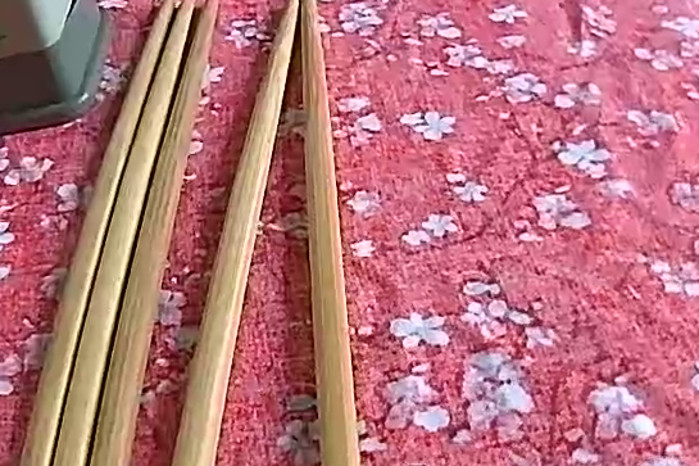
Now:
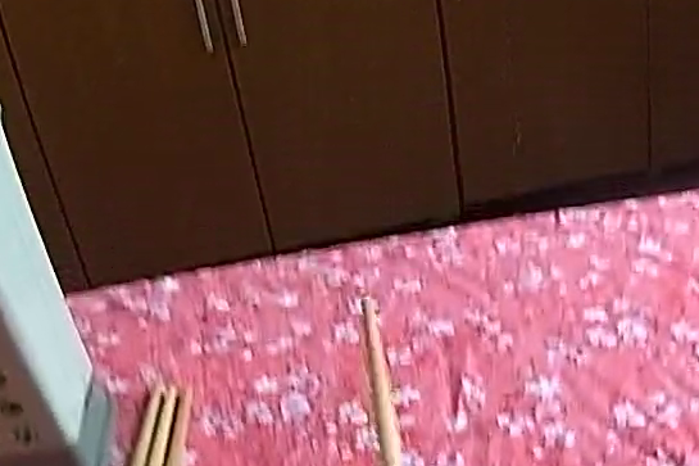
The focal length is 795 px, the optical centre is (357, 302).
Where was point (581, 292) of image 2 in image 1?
out of view
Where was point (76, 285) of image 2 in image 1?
hidden
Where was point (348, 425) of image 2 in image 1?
[435, 39]
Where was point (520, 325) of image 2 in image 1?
out of view
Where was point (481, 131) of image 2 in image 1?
out of view
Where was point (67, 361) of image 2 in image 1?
out of view
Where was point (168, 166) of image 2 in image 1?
out of view
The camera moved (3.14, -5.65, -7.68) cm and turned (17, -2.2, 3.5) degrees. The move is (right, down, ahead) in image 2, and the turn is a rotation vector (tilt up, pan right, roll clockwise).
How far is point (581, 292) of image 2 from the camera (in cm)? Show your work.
Same point in image 1: out of view, so can't triangulate
Depth: about 35.3 cm
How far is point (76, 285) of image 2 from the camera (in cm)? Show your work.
Same point in image 1: hidden, so can't triangulate
Depth: about 150.7 cm
